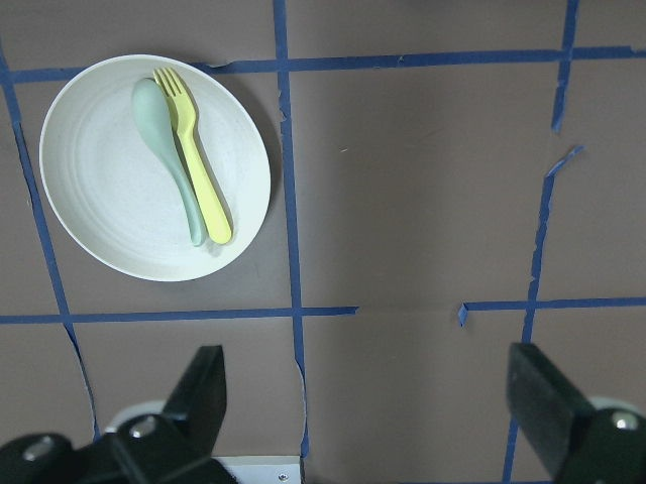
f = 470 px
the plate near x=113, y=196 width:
201 mm.
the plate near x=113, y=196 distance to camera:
441 mm.
